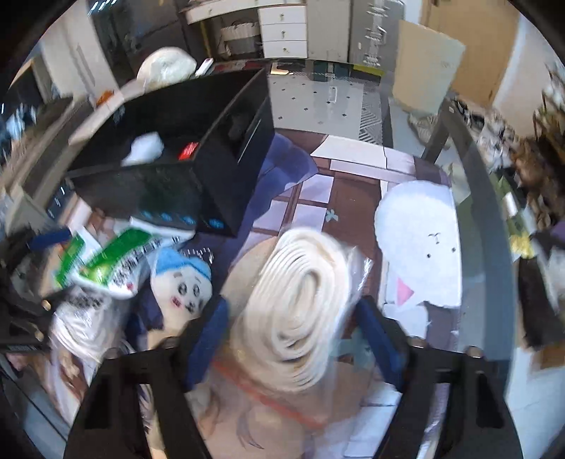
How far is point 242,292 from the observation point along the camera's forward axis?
12.9 cm

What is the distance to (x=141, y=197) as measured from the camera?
11.4cm

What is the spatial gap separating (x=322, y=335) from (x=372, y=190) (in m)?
0.115

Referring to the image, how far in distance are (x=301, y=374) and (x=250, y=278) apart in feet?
0.216

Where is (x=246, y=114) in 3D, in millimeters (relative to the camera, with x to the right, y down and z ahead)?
(-30, -85, 120)

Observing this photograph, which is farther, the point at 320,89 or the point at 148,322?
the point at 320,89

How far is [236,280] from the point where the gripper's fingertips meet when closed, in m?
0.039

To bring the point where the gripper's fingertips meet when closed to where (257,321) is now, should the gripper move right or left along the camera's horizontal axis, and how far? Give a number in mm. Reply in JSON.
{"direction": "left", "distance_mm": 19}

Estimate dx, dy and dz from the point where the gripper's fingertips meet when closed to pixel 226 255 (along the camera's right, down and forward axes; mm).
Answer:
(-45, -30, 11)

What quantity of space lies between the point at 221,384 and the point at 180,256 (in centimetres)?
7.9

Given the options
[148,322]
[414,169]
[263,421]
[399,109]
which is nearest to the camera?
[263,421]

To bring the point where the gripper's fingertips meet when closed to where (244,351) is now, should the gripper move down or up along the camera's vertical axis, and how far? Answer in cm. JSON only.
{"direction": "down", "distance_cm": 2.2}

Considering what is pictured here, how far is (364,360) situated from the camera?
0.107 m

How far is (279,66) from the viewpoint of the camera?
1.271m

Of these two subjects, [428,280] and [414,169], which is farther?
[414,169]

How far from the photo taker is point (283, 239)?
0.127 metres

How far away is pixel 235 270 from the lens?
135 millimetres

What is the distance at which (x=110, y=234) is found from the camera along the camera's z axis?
0.508 ft

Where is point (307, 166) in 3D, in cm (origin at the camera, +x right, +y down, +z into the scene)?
(1.2, -6.4, 17.1)

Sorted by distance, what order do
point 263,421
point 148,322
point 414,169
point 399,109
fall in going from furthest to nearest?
point 399,109 → point 414,169 → point 148,322 → point 263,421

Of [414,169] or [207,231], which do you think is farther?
[414,169]

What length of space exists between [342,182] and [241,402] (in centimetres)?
16.8

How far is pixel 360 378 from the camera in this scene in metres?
0.103

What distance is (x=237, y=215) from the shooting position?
142mm

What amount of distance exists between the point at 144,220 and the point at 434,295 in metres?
0.220

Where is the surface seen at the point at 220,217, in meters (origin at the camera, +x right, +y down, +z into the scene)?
(-0.043, -0.016, 0.124)

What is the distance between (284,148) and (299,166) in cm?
2.7
